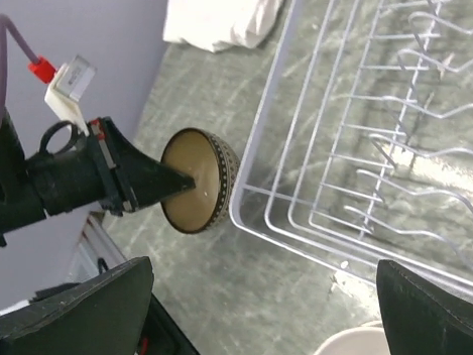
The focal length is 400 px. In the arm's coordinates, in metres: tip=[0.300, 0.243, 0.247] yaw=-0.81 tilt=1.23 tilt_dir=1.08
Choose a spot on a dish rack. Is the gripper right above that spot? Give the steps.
Dish rack: pixel (420, 139)
Going straight down, the gripper lands at: (465, 292)
Offset right in the picture ≈ -0.024 m
Offset up in the picture ≈ 0.139 m
Picture right, in the arm's axes = (cos(yaw), sin(yaw)) = (cos(-0.81), sin(-0.81)) = (0.689, -0.724)
Picture up, in the arm's axes = (-sin(yaw), cos(yaw)) = (0.724, 0.689)
Move = offset right * picture right + offset up * picture up = -0.024 * (0.689, -0.724) + 0.139 * (0.724, 0.689) = (0.084, 0.113) m
New position = tip + move = (0.300, 0.243) + (0.084, 0.113) = (0.384, 0.356) m
Length of the move = sqrt(0.084^2 + 0.113^2) = 0.141 m
Lined up (within 0.02 m)? 0.141 >= 0.02, so no
